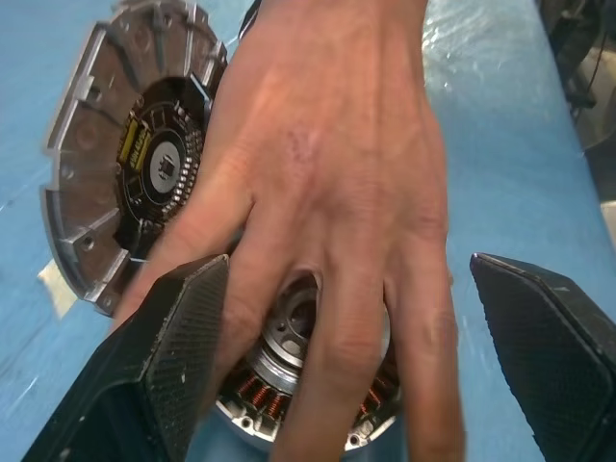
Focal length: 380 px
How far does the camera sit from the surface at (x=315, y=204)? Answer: 4.4 inches
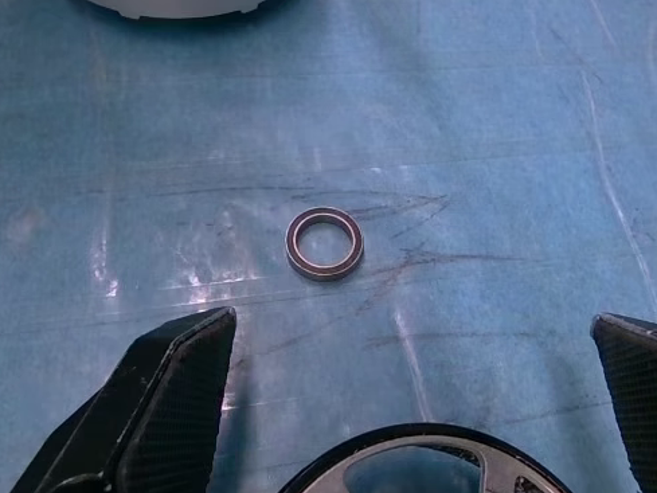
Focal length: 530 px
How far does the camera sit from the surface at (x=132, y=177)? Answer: 5.8 inches
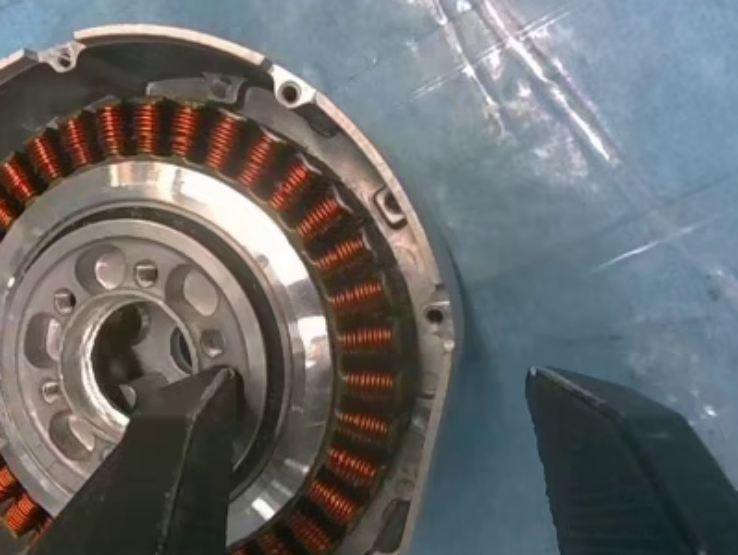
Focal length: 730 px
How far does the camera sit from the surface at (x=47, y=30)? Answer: 5.2 inches
